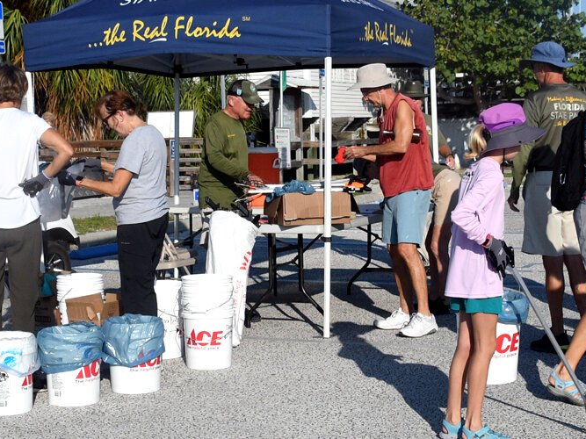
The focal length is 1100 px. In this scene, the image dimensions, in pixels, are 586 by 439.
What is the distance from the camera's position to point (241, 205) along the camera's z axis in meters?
7.63

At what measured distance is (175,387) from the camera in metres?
5.94

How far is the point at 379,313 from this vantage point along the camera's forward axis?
7.98m

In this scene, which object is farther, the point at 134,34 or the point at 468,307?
the point at 134,34

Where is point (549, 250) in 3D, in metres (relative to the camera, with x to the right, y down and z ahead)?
(1.46, 0.18, 6.16)

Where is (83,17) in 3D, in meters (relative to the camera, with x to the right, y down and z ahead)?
(-1.31, -1.28, 7.07)

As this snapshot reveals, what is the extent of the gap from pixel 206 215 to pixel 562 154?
4.30 meters

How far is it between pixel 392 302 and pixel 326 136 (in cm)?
216

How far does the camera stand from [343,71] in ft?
93.6

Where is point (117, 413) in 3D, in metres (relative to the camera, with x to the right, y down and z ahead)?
(-0.85, 0.95, 5.46)

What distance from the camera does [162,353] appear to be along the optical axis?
19.8 feet

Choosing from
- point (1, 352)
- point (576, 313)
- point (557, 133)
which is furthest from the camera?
point (576, 313)

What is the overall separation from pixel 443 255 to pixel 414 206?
0.52m

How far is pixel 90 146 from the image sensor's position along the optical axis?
2059 centimetres

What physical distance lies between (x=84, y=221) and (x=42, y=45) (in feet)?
24.9

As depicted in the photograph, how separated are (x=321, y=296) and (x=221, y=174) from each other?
1.47m

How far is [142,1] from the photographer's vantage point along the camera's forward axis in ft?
23.0

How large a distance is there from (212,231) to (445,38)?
23799mm

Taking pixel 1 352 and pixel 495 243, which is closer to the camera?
pixel 495 243

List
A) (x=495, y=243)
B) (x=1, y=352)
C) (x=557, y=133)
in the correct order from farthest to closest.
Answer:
(x=557, y=133)
(x=1, y=352)
(x=495, y=243)

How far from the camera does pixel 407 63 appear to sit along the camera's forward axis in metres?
7.91

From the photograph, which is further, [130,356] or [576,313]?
[576,313]

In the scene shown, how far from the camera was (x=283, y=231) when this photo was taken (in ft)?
23.8
